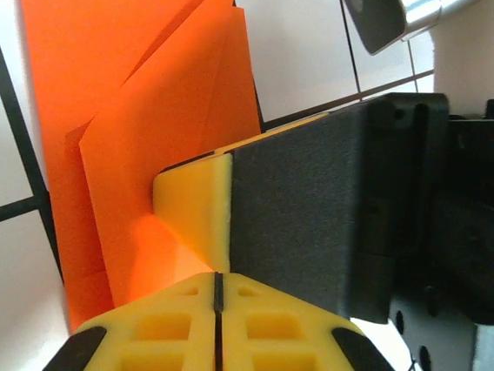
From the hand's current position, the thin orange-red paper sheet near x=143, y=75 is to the left.
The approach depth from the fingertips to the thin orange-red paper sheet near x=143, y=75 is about 2.2 inches.
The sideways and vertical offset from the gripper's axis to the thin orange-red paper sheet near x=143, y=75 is 1.1 inches left and 1.8 inches up.
